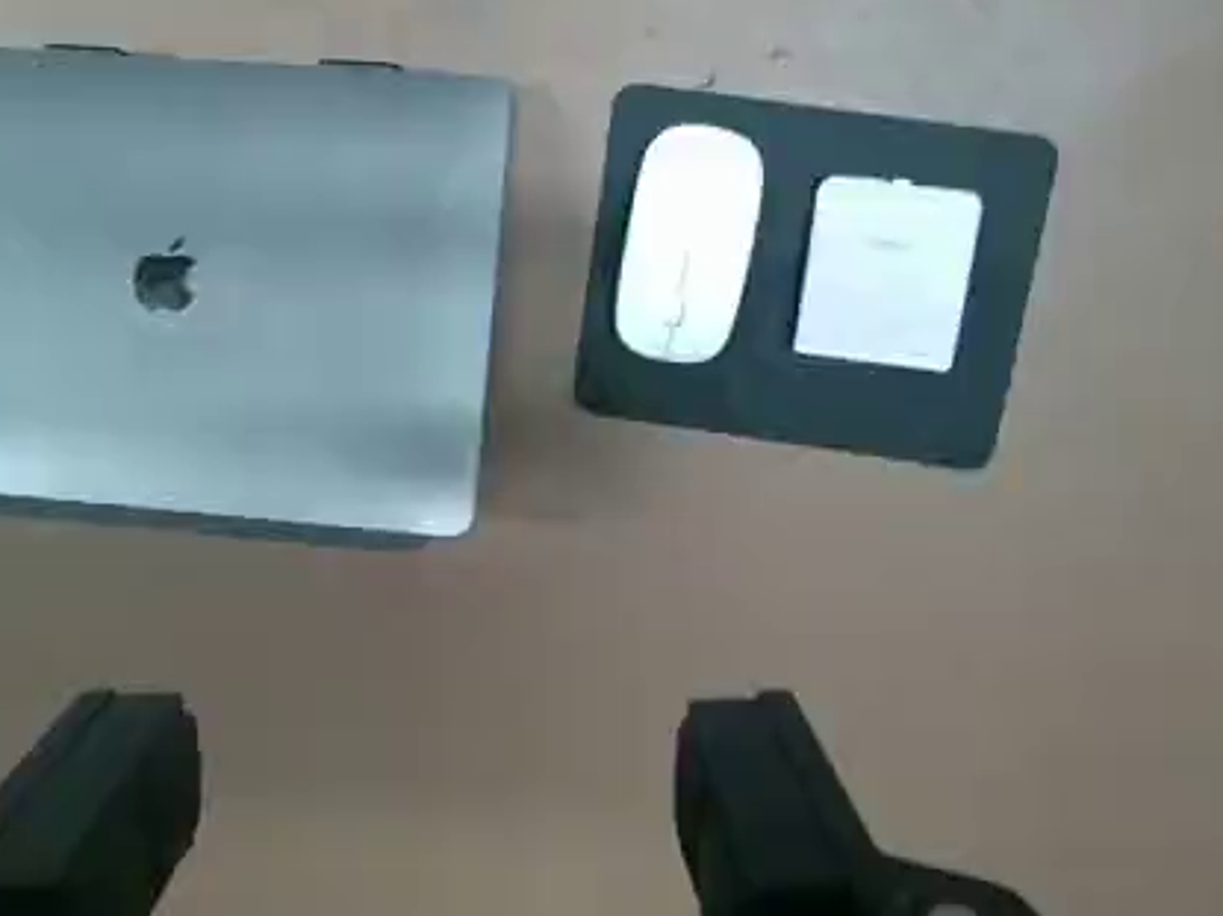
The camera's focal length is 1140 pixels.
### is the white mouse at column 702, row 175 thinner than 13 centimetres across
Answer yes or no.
yes

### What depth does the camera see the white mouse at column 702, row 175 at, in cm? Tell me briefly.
The depth of the white mouse at column 702, row 175 is 52.2 centimetres.

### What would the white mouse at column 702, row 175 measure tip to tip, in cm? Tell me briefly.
Lengthwise, the white mouse at column 702, row 175 comes in at around 11.0 centimetres.

